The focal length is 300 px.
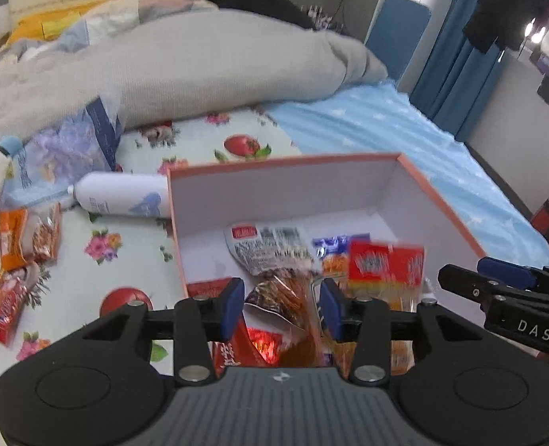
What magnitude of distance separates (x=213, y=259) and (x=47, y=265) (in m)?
0.24

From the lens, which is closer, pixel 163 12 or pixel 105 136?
pixel 105 136

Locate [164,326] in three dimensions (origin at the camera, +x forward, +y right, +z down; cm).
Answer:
(9.2, -3.7, 3.5)

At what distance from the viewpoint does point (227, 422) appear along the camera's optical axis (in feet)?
0.15

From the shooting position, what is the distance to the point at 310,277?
33.7cm

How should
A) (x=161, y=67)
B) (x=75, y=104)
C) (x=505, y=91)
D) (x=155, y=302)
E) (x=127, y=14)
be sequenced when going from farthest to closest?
(x=505, y=91), (x=127, y=14), (x=161, y=67), (x=75, y=104), (x=155, y=302)

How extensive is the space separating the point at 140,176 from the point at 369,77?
81.2cm

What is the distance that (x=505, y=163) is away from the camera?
172.2 centimetres

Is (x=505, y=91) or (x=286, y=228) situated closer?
(x=286, y=228)

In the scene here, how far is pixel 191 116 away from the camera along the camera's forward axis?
1.878ft

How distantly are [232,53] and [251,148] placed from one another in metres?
0.28

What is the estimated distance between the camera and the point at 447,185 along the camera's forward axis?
582mm

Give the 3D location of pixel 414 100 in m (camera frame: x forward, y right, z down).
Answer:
(2.193, 1.196, -1.045)

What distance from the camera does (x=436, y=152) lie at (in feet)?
2.28

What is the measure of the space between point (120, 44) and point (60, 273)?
0.63 m

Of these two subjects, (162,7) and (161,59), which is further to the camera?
(162,7)

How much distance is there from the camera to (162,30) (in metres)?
0.63

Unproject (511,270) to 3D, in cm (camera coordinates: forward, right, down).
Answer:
(18.4, 19.5, 4.1)

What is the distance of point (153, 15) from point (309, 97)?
55.6cm

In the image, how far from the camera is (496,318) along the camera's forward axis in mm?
124

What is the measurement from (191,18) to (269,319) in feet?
2.60

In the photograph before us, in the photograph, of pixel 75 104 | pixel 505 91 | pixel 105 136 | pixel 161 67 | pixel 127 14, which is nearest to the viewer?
pixel 105 136

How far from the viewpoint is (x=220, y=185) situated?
34.6cm
